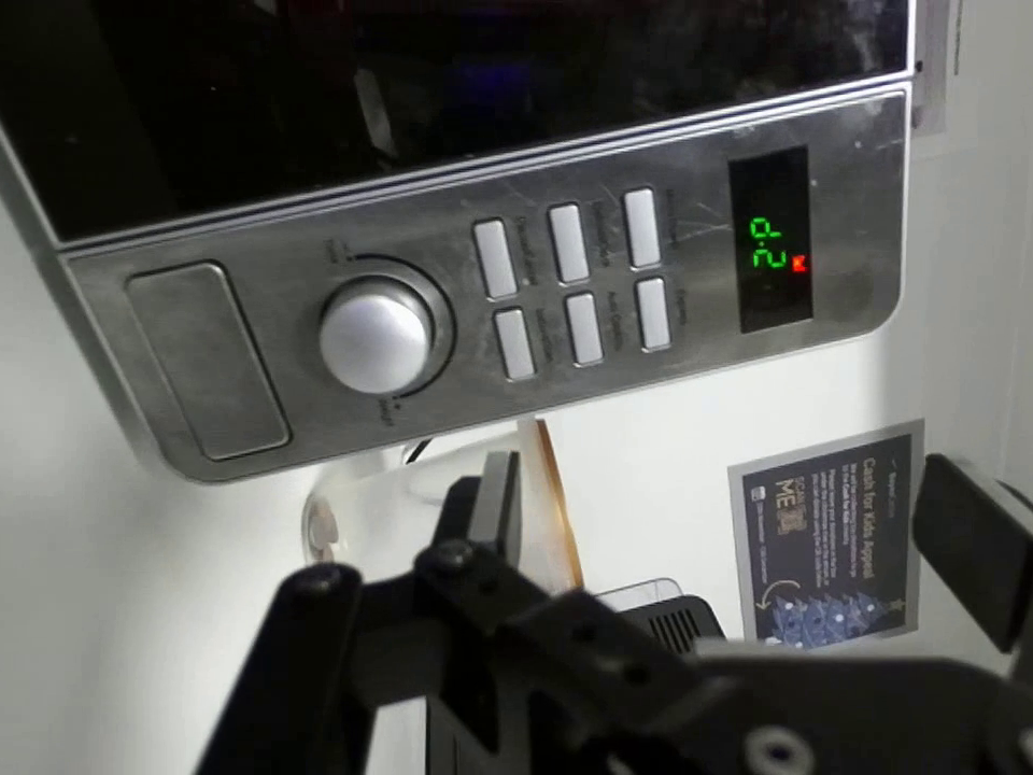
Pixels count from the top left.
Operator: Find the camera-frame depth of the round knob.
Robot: Around 22.0 centimetres.
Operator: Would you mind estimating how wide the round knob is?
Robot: Something like 3.1 centimetres.
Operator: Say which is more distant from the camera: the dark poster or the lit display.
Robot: Looks like the dark poster.
